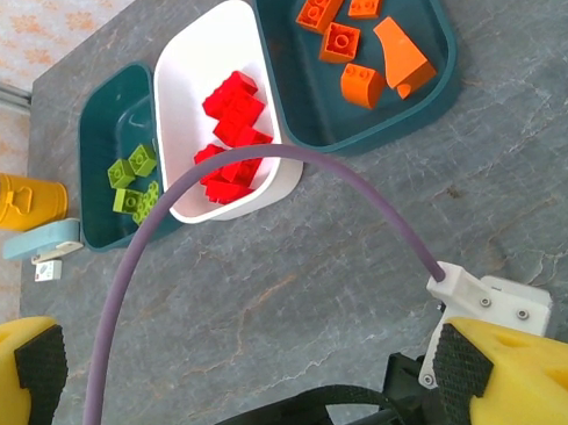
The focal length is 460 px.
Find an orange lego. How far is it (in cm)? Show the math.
Position in the image: (409, 71)
Edges: (374, 30), (419, 87)
Span in pixels = √((419 − 374)² + (87 − 30)²) = 73 px
Physical span ≈ 6.9 cm
Distance from the camera = focal length × physical span ÷ span in pixels = 460 × 6.9 ÷ 73 = 43.5 cm
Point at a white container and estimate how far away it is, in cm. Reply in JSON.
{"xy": [221, 43], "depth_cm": 58.2}
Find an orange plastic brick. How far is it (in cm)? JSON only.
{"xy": [324, 1], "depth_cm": 48.6}
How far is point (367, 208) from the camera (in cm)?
43.2
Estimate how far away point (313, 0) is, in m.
0.503
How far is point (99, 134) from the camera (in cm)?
68.6
